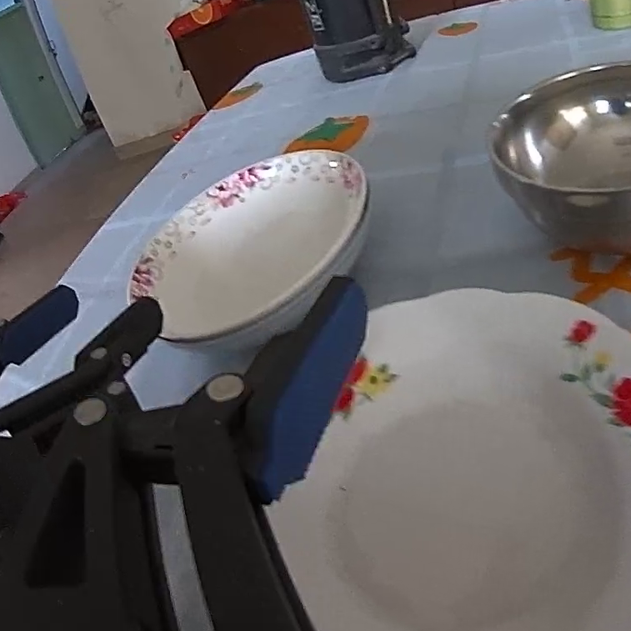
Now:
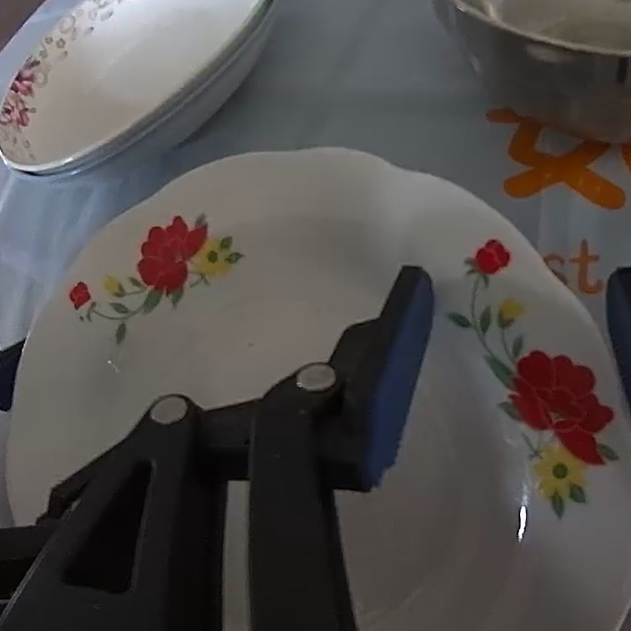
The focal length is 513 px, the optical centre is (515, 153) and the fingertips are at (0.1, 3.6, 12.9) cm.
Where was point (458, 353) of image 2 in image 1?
[571, 399]
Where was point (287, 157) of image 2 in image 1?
[423, 301]
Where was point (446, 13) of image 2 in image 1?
[510, 186]
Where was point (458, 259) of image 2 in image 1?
[558, 339]
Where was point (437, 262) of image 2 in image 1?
[542, 346]
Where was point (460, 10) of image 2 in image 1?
[521, 181]
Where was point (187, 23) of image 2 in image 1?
[287, 223]
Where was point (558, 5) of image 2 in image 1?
[583, 168]
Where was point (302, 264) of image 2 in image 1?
[444, 372]
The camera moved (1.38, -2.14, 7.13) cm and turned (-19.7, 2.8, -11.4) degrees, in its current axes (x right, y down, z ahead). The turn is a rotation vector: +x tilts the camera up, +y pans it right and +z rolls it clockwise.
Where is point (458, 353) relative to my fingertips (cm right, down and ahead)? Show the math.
Match in image 1: (571, 399)
Lens distortion: too large to triangulate
Depth by eye ≈ 11.9 cm
Right of the camera ≈ -1.4 cm
Down from the camera ≈ 4.9 cm
From the fingertips = (right, down, depth) − fingertips = (-1.4, 4.9, 11.9) − (0.1, 3.6, 12.9) = (-1.5, 1.3, -1.0) cm
Between the fingers? yes
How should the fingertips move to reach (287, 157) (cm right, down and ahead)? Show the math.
Match in image 1: (423, 301)
Lens distortion: too large to triangulate
Depth by eye ≈ 14.2 cm
Right of the camera ≈ -6.8 cm
Down from the camera ≈ 0.1 cm
From the fingertips = (right, down, depth) − fingertips = (-6.8, 0.1, 14.2) − (0.1, 3.6, 12.9) = (-6.9, -3.5, 1.3) cm
Between the fingers? no
